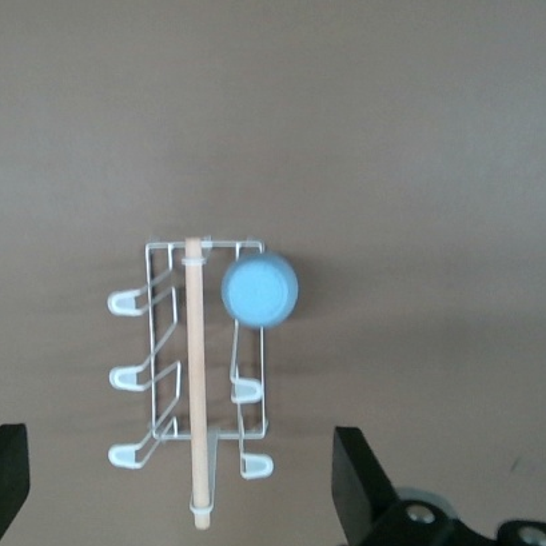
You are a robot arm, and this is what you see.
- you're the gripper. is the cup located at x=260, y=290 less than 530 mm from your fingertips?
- Yes.
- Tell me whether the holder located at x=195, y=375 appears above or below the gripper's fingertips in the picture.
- Above.
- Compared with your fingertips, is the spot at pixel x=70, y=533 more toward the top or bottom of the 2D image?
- Bottom.
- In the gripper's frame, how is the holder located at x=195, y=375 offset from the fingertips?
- Left 4 mm, down 56 mm, forward 265 mm.
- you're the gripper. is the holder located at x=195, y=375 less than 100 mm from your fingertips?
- No.
